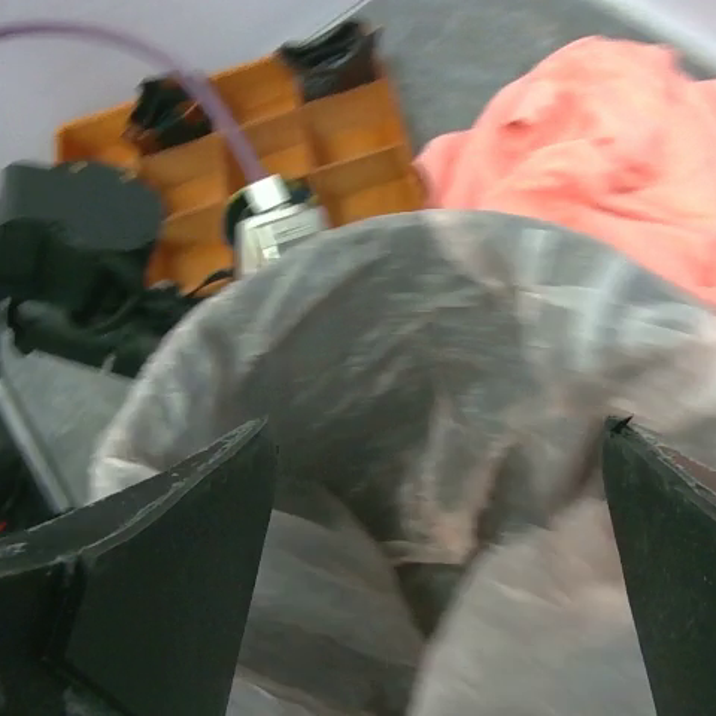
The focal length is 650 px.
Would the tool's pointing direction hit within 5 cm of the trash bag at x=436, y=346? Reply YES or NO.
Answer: NO
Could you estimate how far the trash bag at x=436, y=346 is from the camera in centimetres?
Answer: 32.7 cm
